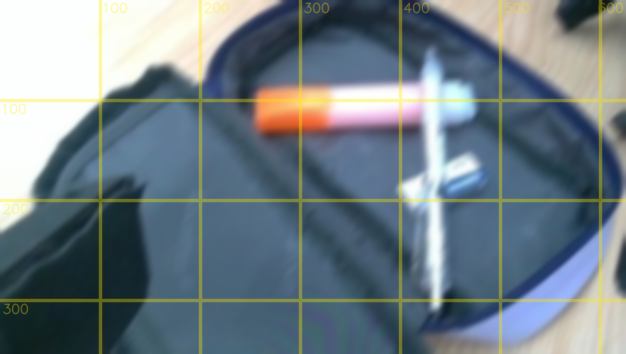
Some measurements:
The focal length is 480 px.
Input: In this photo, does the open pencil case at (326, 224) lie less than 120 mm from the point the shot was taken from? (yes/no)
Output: No
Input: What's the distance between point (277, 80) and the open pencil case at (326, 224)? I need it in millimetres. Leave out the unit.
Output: 120
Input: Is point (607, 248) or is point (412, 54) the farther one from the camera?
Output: point (412, 54)
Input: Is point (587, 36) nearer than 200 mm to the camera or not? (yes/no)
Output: No
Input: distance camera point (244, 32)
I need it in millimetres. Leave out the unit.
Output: 275
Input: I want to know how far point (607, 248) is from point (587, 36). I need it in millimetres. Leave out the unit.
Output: 165
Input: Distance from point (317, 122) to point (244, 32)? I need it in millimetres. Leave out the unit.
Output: 67
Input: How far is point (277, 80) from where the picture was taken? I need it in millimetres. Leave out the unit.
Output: 296
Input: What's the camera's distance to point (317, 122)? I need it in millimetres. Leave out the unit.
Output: 260
